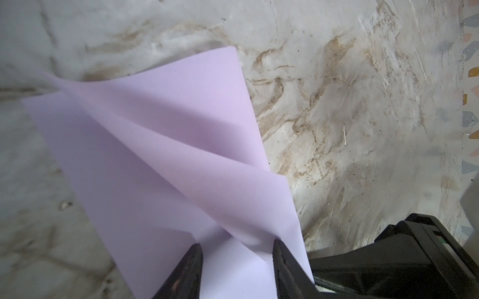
the lilac paper sheet at <153, 191> horizontal side vs hand: Left
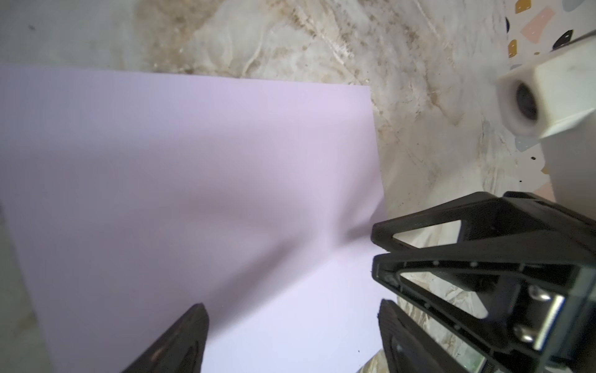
the lilac paper sheet at <183, 191> horizontal side vs hand: Left
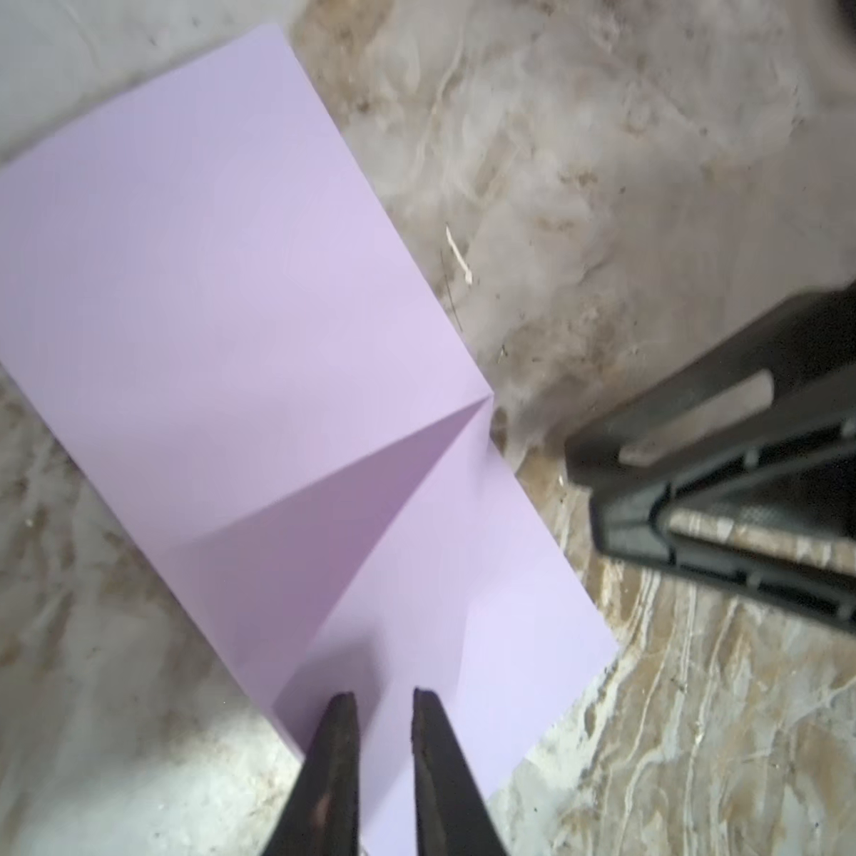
the paper at <180, 274> horizontal side vs hand: Left
